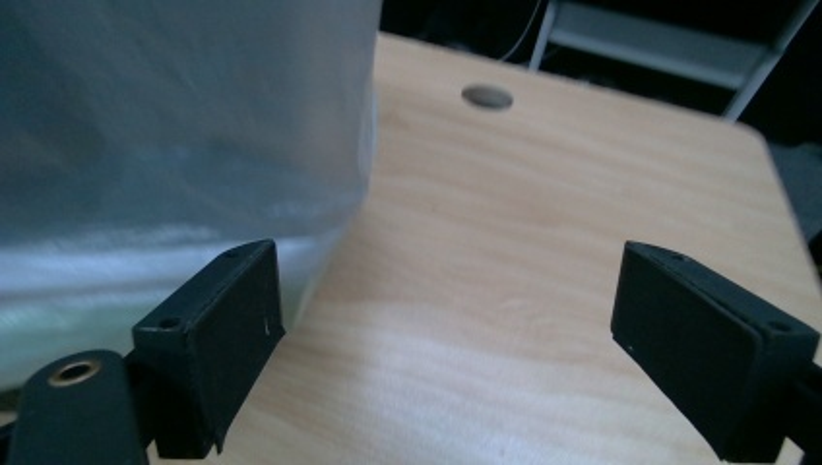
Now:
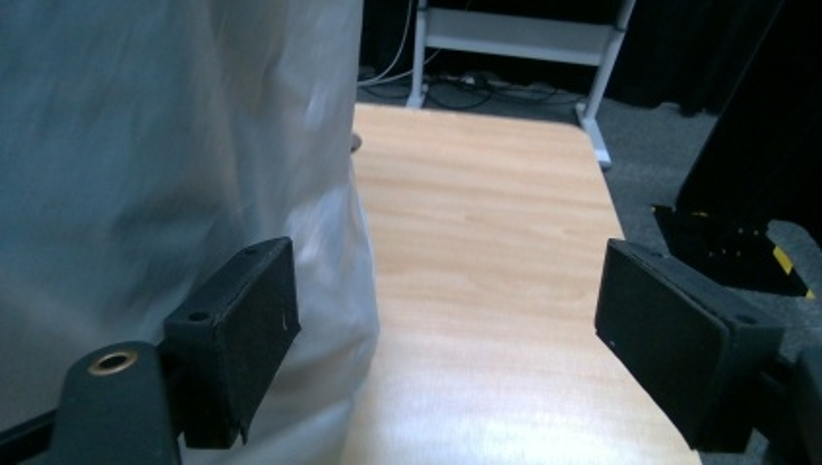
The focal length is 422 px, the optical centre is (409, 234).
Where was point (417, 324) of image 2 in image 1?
[571, 278]
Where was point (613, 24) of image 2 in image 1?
[769, 44]
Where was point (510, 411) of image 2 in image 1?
hidden
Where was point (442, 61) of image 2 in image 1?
[560, 60]
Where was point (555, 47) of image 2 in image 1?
[692, 61]
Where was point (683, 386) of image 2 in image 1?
on the gripper
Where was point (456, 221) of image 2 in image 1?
[612, 193]
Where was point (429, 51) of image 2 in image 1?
[550, 46]
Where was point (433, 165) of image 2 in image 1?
[587, 137]
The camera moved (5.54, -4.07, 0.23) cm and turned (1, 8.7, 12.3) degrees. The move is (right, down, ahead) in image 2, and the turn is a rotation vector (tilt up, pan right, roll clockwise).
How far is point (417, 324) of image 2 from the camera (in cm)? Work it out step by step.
Match in image 1: (571, 278)
Lens distortion: small
Corrected for the turn = (571, 278) rotated by (-1, -8.7, -12.3) degrees = (508, 256)
Parallax in x = 508 - 417 = 91 px
Pixels from centre = 508 - 409 = 99 px
Depth = (focal length · move right - pixels from centre · move ahead) / parallax = (422 · 5.54 - 99 · 0.23) / 91 = (2337.88 - 22.77) / 91 = 2315.11 / 91 = 25.4 cm
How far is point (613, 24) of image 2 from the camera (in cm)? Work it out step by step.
Match in image 1: (769, 44)
Lens distortion: small
Corrected for the turn = (769, 44) rotated by (-1, -8.7, -12.3) degrees = (628, 13)
Parallax in x = 628 - 613 = 15 px
Pixels from centre = 628 - 409 = 219 px
Depth = (focal length · move right - pixels from centre · move ahead) / parallax = (422 · 5.54 - 219 · 0.23) / 15 = (2337.88 - 50.37) / 15 = 2287.51 / 15 = 152.5 cm
